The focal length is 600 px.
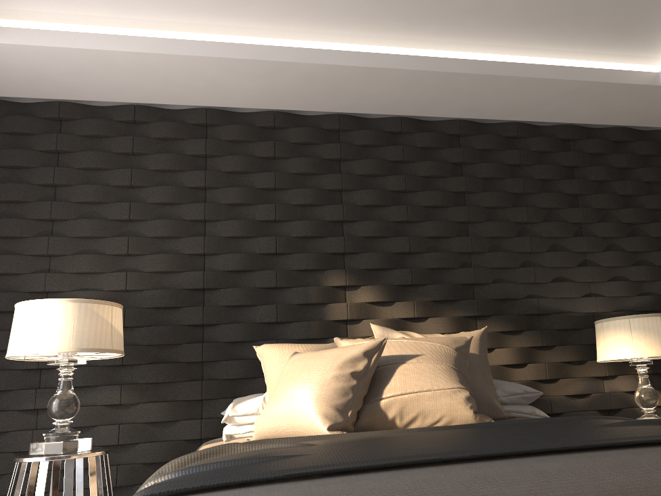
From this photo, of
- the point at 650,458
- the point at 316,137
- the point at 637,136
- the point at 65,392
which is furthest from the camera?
the point at 637,136

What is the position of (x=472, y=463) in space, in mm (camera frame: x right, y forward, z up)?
(348, 1436, -528)

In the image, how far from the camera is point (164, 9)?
304cm

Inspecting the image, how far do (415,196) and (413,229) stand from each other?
0.71ft

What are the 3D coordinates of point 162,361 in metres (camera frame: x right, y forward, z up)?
(-0.89, 3.30, -0.61)

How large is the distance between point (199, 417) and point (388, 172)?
1.79 metres

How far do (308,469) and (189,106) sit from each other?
9.24 feet

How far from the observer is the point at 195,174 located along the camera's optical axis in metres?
3.55

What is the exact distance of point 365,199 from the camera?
3.63 metres

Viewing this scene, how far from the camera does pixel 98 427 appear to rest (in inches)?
125

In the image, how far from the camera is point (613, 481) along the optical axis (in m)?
1.30

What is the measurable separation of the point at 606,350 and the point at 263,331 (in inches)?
74.9

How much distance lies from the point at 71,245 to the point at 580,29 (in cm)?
304

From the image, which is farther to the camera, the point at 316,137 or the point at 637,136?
the point at 637,136

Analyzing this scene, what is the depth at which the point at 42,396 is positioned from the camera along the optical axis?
10.4 ft

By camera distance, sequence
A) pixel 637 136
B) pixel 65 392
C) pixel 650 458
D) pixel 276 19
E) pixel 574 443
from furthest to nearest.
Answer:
pixel 637 136 → pixel 276 19 → pixel 65 392 → pixel 574 443 → pixel 650 458

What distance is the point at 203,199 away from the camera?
3.55 meters

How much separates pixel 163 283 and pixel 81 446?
99 cm

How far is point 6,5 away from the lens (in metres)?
3.02

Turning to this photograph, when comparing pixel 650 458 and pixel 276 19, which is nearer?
pixel 650 458

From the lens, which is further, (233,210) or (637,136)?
(637,136)

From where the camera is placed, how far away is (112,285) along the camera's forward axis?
3.34 meters

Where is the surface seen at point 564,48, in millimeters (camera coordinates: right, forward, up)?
(1376, 3380, 1176)
